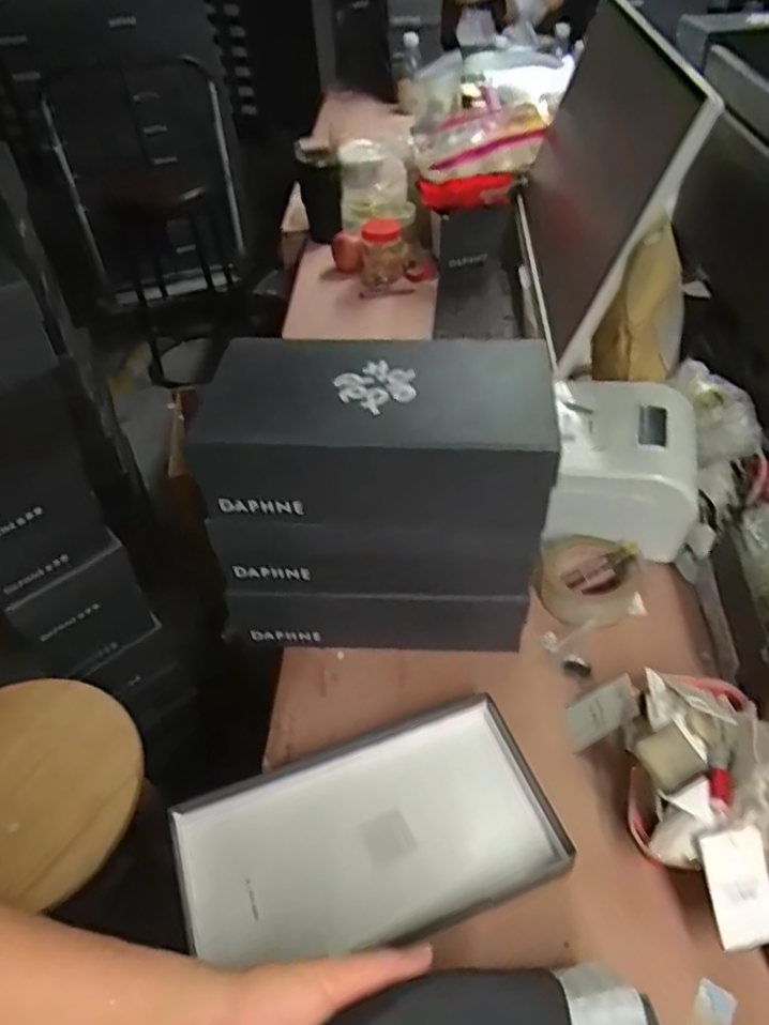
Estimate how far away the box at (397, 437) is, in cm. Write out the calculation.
Edge pixels: (187, 429), (560, 441)
Real span ≈ 33.9 cm
Span in pixels = √((560 - 187)² + (441 - 429)²) = 373 px
Focal length ≈ 700 px
Depth = focal length × real span / span in pixels = 700 × 33.9 / 373 = 63.6 cm
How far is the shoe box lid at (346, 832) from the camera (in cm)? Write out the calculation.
Edge pixels: (185, 919), (541, 788)
Real span ≈ 32.2 cm
Span in pixels = √((541 - 185)² + (919 - 788)²) = 379 px
Depth = focal length × real span / span in pixels = 700 × 32.2 / 379 = 59.5 cm
